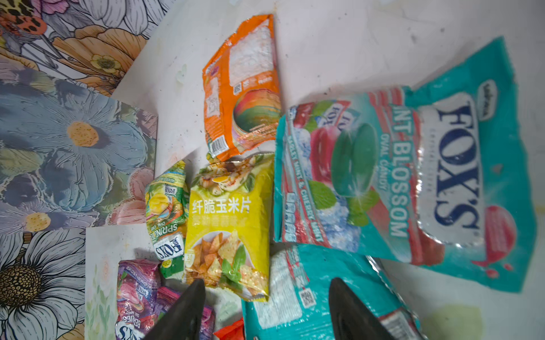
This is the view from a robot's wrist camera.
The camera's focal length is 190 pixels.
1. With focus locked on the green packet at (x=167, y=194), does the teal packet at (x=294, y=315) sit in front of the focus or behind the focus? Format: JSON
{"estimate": "in front of the focus"}
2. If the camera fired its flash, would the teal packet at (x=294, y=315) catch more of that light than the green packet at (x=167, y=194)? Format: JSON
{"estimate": "yes"}
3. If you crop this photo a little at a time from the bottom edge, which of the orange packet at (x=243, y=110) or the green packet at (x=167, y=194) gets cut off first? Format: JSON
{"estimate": "the green packet"}
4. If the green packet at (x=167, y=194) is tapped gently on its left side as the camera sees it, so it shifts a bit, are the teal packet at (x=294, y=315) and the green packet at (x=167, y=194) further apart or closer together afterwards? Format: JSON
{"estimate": "closer together"}
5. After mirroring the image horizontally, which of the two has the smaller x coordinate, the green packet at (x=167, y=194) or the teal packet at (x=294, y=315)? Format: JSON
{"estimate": "the teal packet"}
